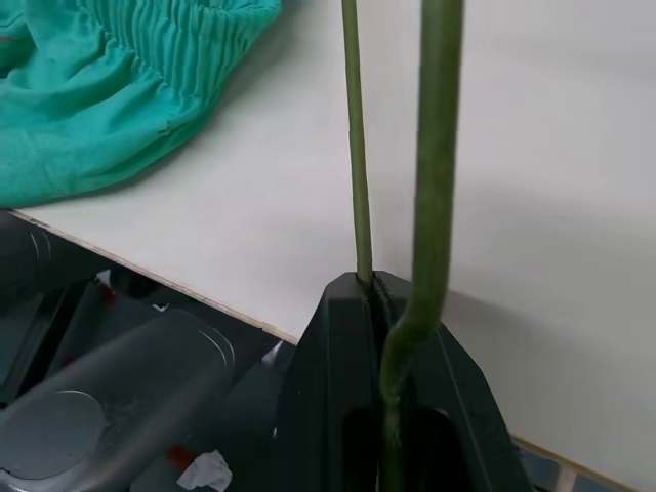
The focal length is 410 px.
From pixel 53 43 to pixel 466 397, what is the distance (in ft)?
0.665

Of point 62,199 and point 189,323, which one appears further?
point 189,323

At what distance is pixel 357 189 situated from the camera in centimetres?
9.0

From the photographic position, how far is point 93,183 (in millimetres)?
151

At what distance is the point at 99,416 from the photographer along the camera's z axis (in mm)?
247

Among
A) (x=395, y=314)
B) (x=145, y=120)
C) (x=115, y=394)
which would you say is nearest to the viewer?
(x=395, y=314)

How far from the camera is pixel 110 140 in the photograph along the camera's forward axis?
0.479 ft

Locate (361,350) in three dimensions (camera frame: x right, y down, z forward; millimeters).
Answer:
(6, 17, 66)

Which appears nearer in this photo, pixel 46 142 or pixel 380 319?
pixel 380 319

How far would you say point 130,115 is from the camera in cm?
14.9

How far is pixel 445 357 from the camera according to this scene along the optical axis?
0.067 m

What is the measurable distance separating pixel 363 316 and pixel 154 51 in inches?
5.10

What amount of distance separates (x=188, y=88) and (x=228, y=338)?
244 millimetres

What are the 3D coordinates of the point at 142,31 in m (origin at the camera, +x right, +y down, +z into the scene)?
(-0.066, -0.078, 0.146)

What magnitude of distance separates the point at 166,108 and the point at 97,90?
1.38 inches

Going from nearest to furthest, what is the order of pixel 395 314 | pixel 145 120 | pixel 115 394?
pixel 395 314
pixel 145 120
pixel 115 394

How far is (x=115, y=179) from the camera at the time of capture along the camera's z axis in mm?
150

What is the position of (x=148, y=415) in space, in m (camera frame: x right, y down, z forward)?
(-0.118, 0.113, 0.268)

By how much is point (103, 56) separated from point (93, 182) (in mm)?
52

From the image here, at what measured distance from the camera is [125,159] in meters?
0.146

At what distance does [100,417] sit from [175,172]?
0.185 m

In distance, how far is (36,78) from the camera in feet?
0.549

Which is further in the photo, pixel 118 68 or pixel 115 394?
pixel 115 394
